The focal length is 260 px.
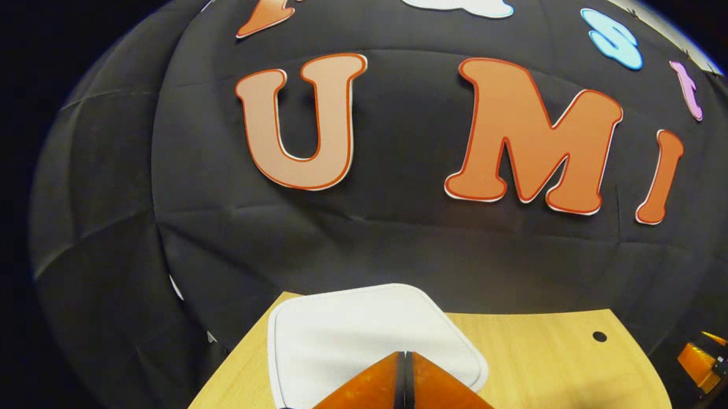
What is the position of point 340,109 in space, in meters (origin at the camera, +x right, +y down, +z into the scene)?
(-0.047, -0.197, 0.431)

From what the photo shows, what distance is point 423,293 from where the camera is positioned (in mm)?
328

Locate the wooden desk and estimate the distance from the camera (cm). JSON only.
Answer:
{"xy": [552, 356], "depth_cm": 39.5}

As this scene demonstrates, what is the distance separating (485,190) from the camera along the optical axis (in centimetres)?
44.5

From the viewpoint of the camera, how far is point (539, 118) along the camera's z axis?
1.179 ft

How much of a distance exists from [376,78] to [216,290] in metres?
0.803

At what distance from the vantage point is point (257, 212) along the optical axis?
594 mm

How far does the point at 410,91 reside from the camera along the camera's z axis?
40.4 centimetres

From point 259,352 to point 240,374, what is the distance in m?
0.095

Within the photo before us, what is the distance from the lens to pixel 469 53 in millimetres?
353

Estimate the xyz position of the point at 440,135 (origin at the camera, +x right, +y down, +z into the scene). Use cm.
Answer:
(13.1, -14.5, 42.5)

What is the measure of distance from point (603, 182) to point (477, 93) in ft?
1.167

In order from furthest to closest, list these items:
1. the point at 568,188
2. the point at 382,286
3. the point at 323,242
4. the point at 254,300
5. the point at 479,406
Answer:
the point at 254,300, the point at 323,242, the point at 568,188, the point at 382,286, the point at 479,406

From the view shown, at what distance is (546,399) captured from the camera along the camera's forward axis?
0.271 m

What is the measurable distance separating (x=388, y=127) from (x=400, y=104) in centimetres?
5.5

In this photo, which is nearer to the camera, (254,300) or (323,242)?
(323,242)

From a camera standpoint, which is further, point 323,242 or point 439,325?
point 323,242

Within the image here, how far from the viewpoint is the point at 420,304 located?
304 millimetres
